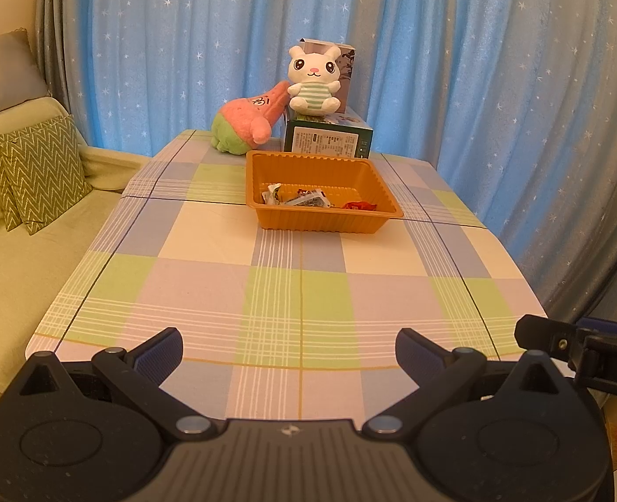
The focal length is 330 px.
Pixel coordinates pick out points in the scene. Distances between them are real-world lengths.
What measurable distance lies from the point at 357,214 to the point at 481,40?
0.796m

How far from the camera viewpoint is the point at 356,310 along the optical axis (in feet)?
1.461

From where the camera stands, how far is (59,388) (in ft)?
0.192

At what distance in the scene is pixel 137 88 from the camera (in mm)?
1100

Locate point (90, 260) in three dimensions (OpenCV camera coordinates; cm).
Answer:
(-33.6, 1.5, 42.6)

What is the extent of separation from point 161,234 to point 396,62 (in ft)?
2.900

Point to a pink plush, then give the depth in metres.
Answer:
[248,120], 0.744 metres

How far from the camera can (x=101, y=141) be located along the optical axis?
1264 mm

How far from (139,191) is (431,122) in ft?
2.838

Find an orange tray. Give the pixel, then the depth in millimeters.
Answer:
(281, 224), 553 millimeters

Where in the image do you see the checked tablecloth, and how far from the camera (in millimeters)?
[290, 290], 459 millimeters

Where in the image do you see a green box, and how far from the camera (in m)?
[328,138], 0.727 m

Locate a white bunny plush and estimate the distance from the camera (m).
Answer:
(314,81), 0.684 m

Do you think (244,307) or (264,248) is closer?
(244,307)

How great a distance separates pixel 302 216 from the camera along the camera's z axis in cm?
54.2

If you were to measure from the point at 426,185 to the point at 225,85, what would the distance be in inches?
29.03

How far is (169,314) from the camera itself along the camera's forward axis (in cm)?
38.6

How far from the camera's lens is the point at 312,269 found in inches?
19.66

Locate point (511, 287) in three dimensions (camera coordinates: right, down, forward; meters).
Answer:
(0.387, 0.069, 0.536)

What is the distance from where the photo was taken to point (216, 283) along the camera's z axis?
443mm

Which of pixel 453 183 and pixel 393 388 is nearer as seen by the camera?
pixel 393 388

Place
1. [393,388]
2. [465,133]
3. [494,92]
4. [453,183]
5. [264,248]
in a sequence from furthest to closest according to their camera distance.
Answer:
[453,183], [465,133], [494,92], [264,248], [393,388]
